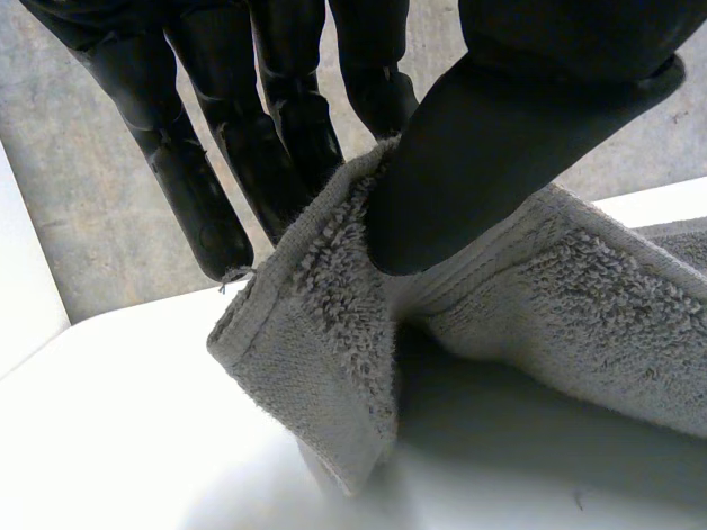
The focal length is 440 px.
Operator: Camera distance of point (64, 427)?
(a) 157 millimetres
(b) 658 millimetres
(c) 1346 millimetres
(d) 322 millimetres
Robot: d
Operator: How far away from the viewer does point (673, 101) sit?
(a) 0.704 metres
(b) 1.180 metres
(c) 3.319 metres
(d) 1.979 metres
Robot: a
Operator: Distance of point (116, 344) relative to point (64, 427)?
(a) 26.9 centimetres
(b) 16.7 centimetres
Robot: b
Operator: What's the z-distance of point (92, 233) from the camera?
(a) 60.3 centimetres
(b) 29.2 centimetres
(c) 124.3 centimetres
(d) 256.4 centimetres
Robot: a
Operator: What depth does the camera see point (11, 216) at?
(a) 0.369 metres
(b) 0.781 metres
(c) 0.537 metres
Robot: c
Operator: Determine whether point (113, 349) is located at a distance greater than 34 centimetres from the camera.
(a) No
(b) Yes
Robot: b
